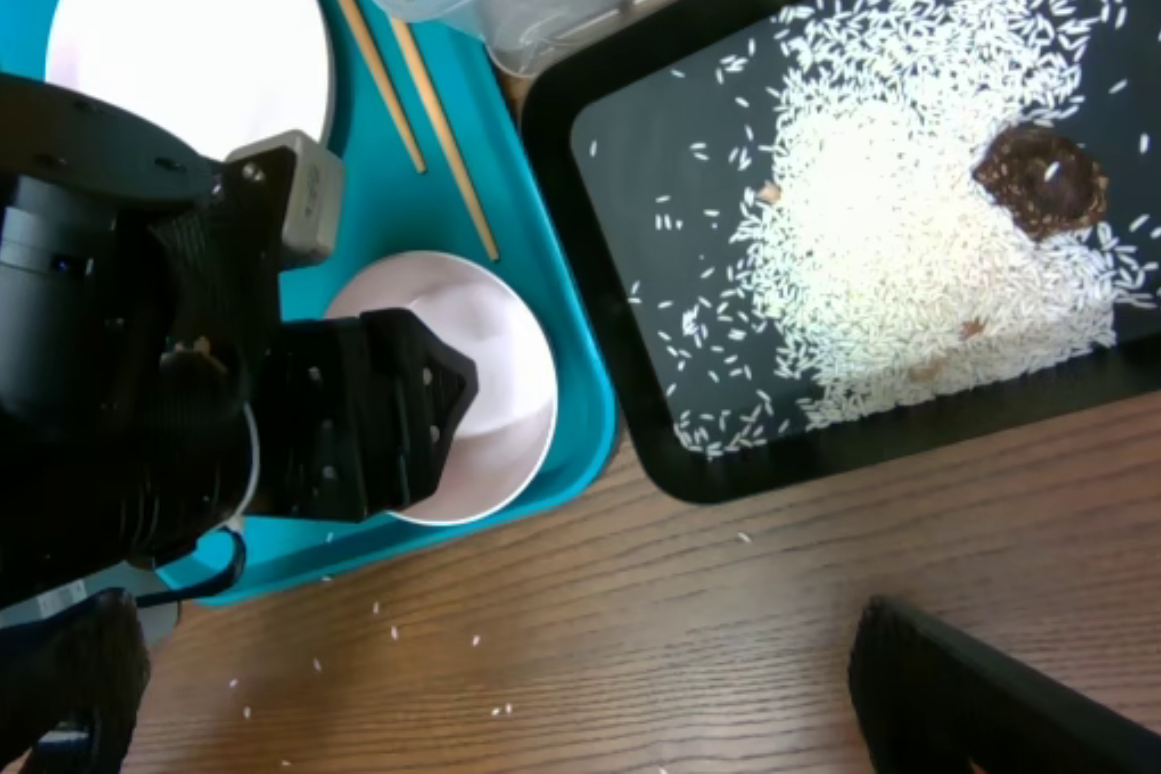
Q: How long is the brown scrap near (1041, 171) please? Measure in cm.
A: 5 centimeters
